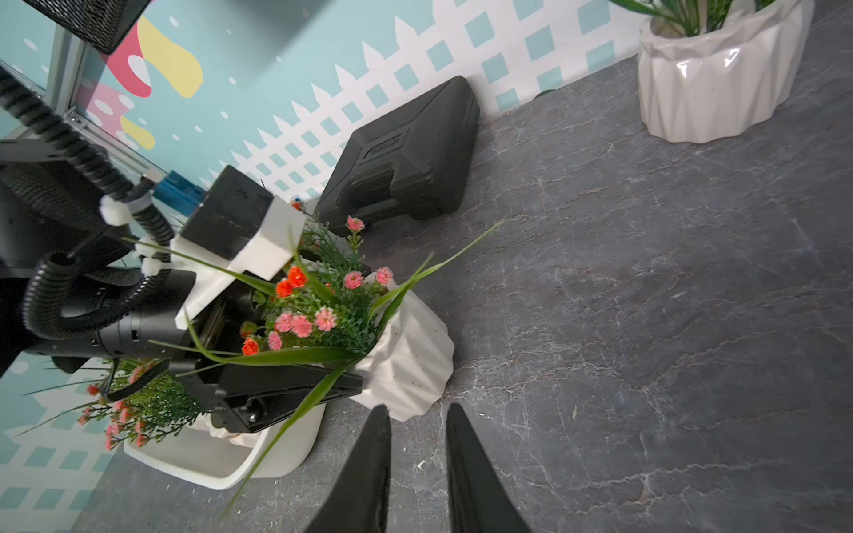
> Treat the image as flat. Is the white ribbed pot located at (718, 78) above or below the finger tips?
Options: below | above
above
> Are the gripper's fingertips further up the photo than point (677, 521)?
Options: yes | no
yes
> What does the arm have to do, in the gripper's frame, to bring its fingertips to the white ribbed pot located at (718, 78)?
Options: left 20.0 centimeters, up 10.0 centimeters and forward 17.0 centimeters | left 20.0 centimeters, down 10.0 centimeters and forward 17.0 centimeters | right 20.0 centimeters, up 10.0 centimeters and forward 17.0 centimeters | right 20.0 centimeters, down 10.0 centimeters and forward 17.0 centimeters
right 20.0 centimeters, up 10.0 centimeters and forward 17.0 centimeters
